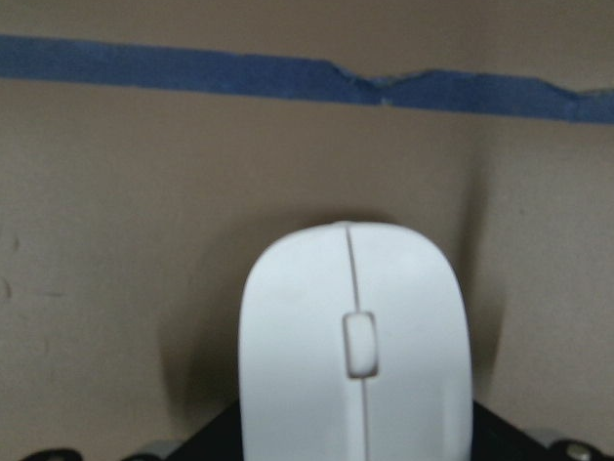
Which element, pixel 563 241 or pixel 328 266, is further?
pixel 563 241

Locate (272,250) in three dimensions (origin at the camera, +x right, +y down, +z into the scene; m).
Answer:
(-0.008, 0.005, 0.104)

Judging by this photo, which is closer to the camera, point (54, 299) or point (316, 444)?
point (316, 444)

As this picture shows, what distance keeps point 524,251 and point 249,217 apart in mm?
76

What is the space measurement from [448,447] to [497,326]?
0.137ft

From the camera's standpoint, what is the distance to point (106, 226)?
119 millimetres

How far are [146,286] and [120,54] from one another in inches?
2.34

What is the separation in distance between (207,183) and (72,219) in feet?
0.119

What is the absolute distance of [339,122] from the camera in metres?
0.114

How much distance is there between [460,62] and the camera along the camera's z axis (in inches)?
4.37

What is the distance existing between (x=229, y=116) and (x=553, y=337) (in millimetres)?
111

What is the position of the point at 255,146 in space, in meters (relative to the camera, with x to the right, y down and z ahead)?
(-0.013, -0.021, 0.115)

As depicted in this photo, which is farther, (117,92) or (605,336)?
(605,336)

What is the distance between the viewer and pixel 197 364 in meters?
0.130

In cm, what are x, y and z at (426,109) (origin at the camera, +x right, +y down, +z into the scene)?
(3.0, -3.1, 11.4)

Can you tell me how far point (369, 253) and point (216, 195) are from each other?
0.141 ft

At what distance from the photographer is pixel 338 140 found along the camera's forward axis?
0.115 metres

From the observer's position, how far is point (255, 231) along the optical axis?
0.121 m

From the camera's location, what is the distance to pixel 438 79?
0.112 metres

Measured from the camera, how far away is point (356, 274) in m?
0.102

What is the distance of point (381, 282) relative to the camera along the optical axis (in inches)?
4.02
